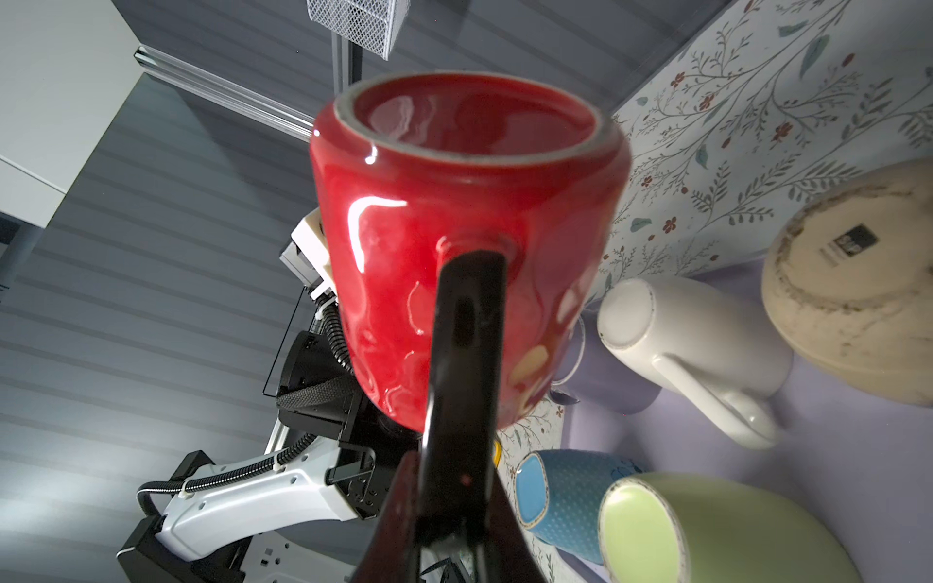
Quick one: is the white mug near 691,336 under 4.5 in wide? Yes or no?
Yes

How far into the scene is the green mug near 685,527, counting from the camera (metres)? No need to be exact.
Depth: 0.16 m.

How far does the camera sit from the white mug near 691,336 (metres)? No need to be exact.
Depth: 0.21 m.

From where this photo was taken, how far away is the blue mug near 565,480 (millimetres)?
Maybe 257 mm.

